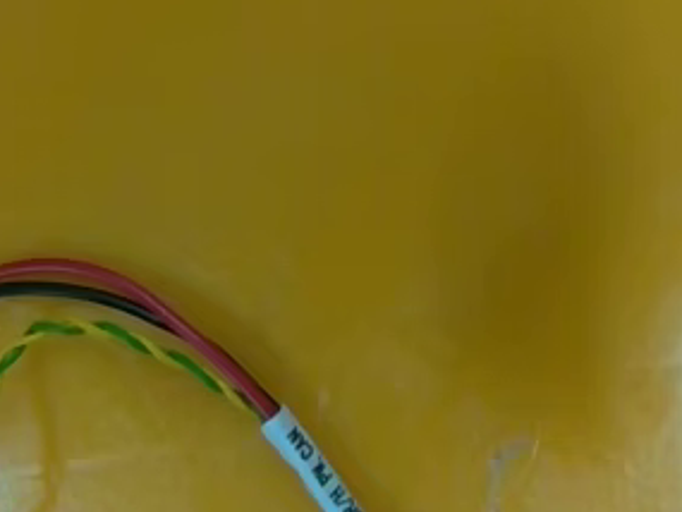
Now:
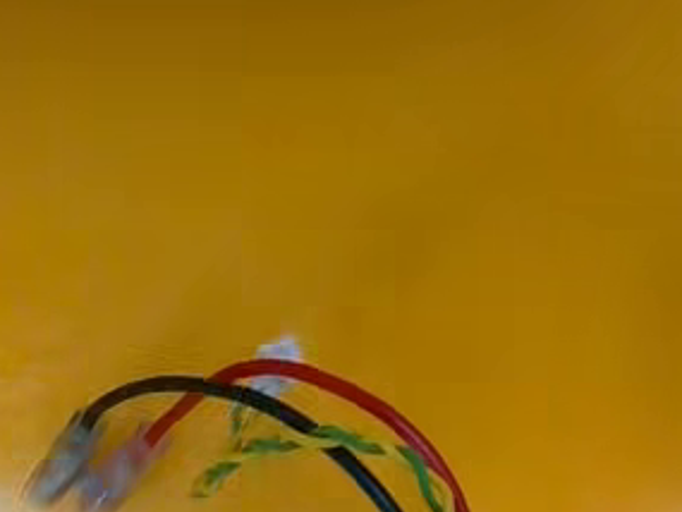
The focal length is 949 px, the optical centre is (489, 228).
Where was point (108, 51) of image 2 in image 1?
out of view
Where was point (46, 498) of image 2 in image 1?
out of view
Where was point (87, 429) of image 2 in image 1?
out of view
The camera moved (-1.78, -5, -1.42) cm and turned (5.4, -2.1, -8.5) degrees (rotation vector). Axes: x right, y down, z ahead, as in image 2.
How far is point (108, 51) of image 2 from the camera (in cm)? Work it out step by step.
Same point in image 1: out of view, so can't triangulate
Depth: about 13.6 cm
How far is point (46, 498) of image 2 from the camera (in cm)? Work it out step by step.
Same point in image 1: out of view, so can't triangulate
Depth: about 14.5 cm
